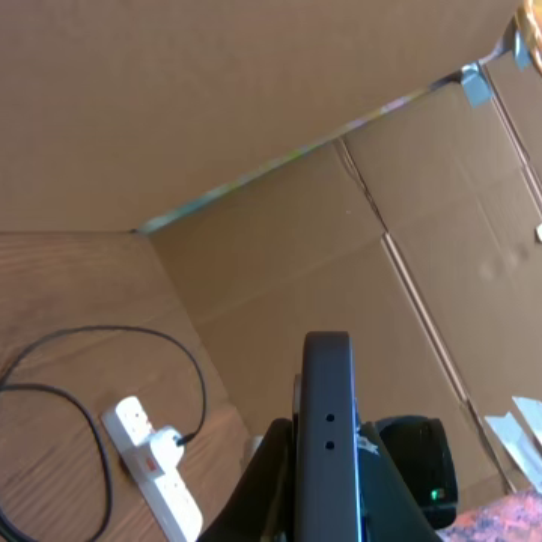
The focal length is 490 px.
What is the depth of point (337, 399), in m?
0.09
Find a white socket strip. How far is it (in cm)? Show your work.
Location: (152, 459)
Edge pixels: (137, 482), (181, 457)
Span in the image = sqrt((181 - 137)^2 + (482 - 457)^2) = 51 px
True span: about 6.1 cm
Distance = focal length * true span / span in the image = 490 * 6.1 / 51 = 58.6 cm
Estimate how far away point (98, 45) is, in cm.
33.3
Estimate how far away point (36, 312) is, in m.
0.59
